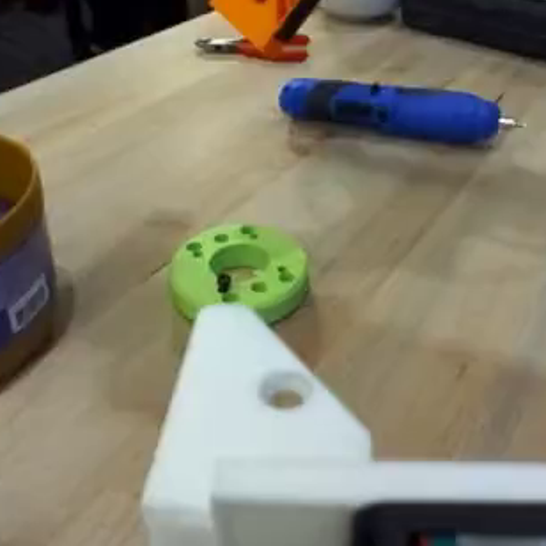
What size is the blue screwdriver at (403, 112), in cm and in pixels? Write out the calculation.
Real size: about 23.6 cm
Edges: (280, 101), (520, 123)
Size in the image = sqrt((520 - 280)^2 + (123 - 101)^2) = 241 px
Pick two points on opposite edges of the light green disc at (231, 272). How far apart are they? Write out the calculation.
Real size: about 8.5 cm
Edges: (171, 270), (307, 276)
Size in the image = sqrt((307 - 171)^2 + (276 - 270)^2) = 136 px
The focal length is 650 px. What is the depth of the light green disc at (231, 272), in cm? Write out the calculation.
Distance from the camera = focal length * real size / size in the image = 650 * 8.5 / 136 = 40.6 cm
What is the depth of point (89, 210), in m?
0.487
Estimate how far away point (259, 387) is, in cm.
14.9
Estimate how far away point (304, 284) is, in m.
0.408
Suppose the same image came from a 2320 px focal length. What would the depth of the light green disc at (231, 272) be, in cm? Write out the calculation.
Distance from the camera = focal length * real size / size in the image = 2320 * 8.5 / 136 = 145.0 cm
